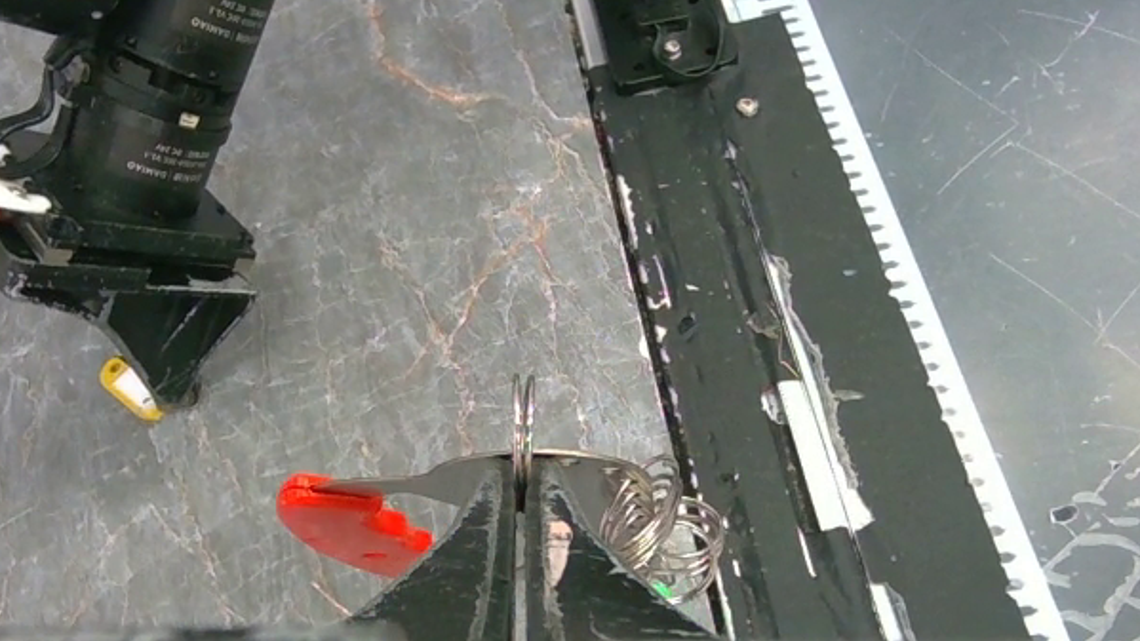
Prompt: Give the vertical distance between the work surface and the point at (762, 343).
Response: It's 0.000 m up.

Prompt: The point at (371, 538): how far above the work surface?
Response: It's 0.183 m up.

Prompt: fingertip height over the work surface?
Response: The tips are 0.214 m up.

